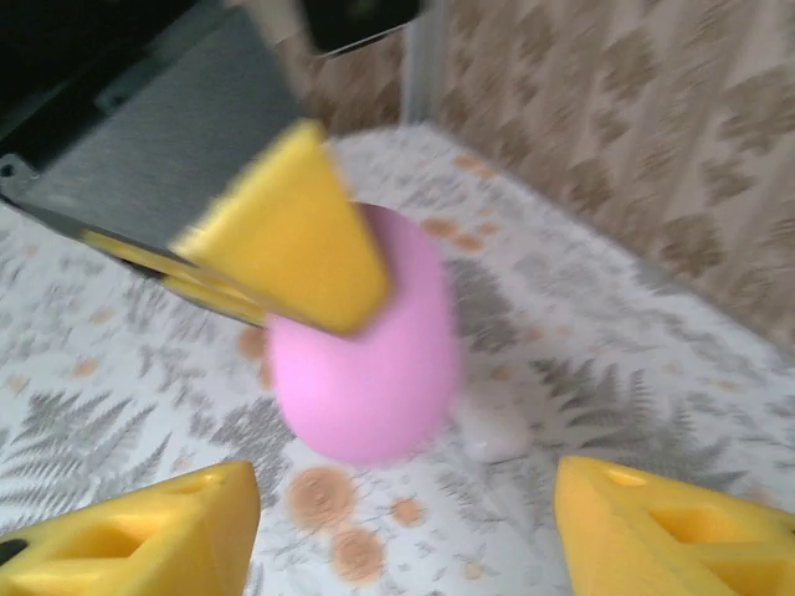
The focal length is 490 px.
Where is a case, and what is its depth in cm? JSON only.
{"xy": [367, 348], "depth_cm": 10.0}
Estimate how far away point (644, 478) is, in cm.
7.9
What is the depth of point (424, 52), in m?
0.77
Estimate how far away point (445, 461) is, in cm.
31.8
